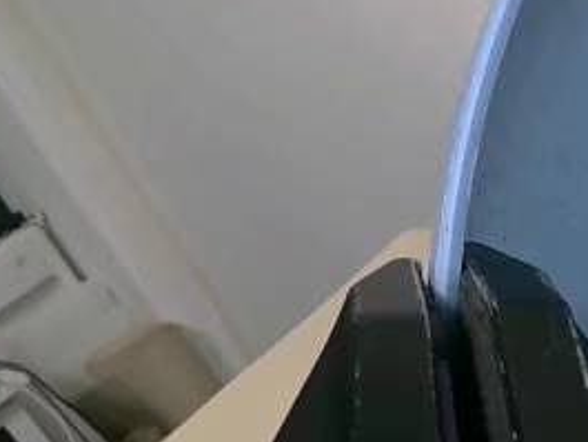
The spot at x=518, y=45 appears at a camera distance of 10 cm.
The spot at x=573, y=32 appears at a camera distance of 11 cm.
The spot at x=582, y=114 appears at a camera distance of 11 cm.
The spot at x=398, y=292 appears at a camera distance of 8 cm.
